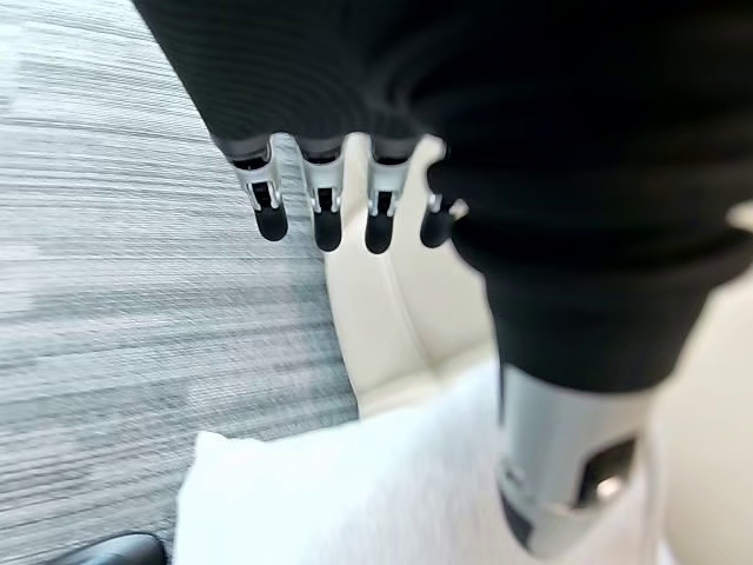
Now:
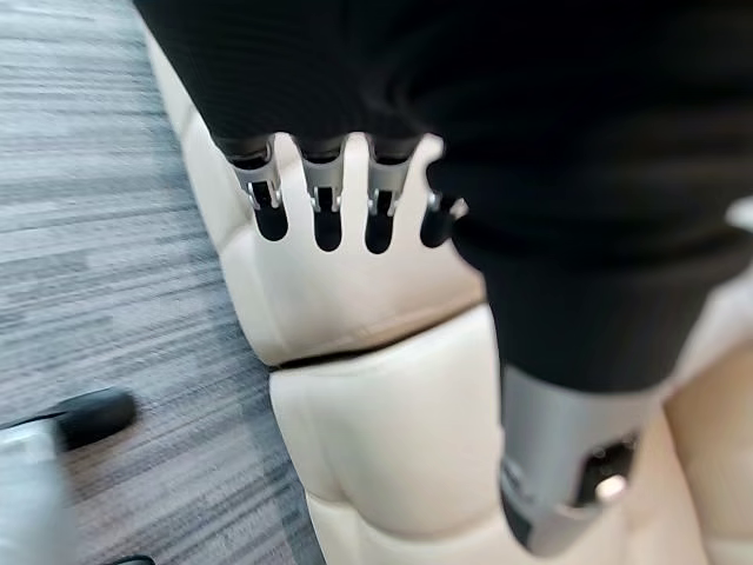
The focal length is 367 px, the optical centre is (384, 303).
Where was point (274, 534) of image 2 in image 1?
out of view
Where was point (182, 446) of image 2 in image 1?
out of view
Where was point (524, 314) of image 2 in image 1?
on the gripper
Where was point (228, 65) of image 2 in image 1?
on the gripper
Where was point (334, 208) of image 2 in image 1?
on the gripper
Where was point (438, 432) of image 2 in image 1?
out of view
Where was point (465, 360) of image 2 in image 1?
out of view
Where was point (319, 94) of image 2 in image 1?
on the gripper
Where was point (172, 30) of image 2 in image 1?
on the gripper
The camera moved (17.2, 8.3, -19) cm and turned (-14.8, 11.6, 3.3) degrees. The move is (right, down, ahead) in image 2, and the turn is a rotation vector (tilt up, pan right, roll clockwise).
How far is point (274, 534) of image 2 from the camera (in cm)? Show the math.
In image 1: out of view, so can't triangulate
Estimated depth ≈ 60.8 cm
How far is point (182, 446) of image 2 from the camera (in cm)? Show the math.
In image 1: out of view, so can't triangulate
Estimated depth ≈ 55.8 cm
